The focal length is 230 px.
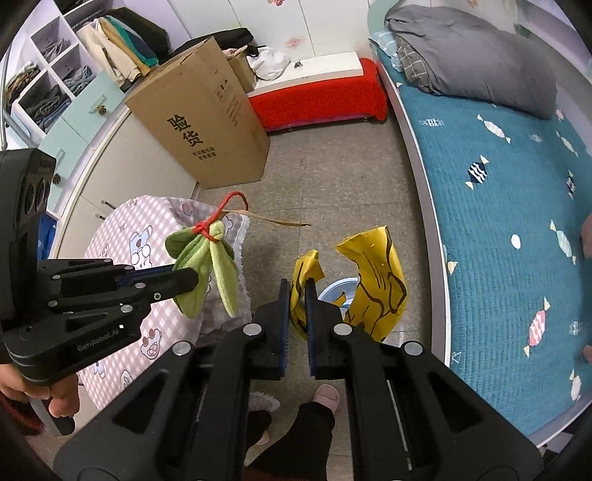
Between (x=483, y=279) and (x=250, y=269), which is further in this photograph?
(x=250, y=269)

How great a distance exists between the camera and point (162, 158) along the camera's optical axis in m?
1.102

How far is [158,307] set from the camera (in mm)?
315

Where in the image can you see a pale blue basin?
(337, 292)

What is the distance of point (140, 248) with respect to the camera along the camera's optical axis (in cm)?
38.9

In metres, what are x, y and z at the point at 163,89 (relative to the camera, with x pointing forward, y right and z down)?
(0.725, -0.577, -0.598)

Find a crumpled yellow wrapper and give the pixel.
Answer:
(374,292)

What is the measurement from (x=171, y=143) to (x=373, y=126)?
3.966 ft

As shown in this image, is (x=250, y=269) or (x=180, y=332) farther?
(x=250, y=269)

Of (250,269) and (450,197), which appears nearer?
(450,197)

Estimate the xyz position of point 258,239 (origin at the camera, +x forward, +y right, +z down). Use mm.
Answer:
(1163, -201, 59)

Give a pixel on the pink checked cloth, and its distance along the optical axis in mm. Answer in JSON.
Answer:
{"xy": [148, 333], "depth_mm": 299}

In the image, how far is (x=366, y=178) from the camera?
1149 millimetres

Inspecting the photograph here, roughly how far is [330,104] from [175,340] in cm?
133.0

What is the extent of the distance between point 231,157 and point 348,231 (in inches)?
28.95

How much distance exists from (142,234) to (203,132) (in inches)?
30.97

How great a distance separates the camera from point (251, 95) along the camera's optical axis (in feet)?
3.883

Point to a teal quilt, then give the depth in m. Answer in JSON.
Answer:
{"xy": [492, 207], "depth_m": 0.478}

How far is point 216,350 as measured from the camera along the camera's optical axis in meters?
0.066

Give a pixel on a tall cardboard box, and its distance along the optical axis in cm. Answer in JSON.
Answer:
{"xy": [207, 122], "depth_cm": 95.1}

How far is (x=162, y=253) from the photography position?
361 millimetres

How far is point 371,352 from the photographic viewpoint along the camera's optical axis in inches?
2.52
